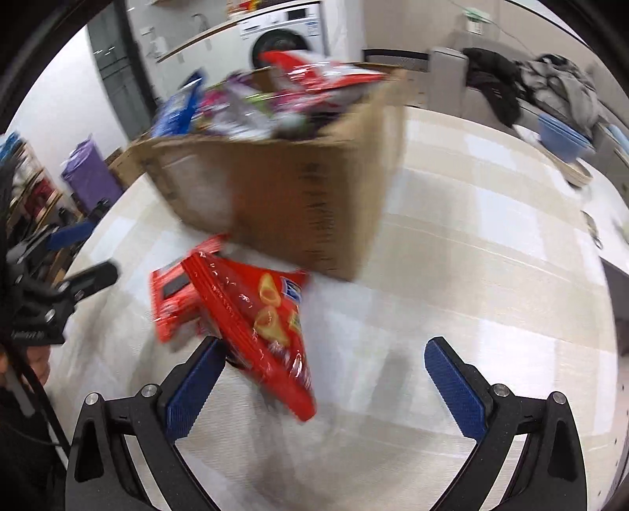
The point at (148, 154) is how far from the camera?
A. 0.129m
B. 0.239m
A
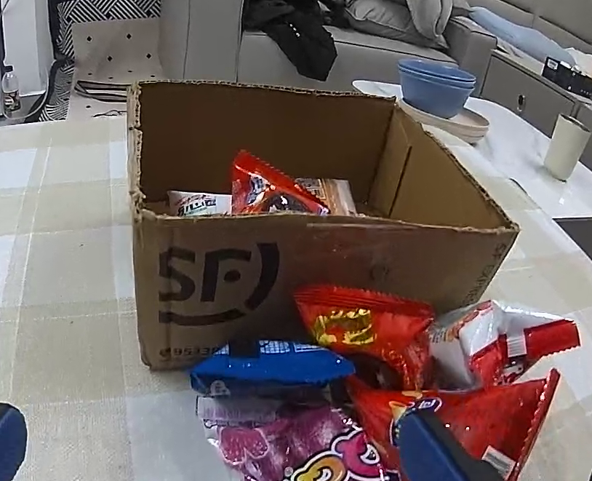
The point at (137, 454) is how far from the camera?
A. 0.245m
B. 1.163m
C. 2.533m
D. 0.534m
A
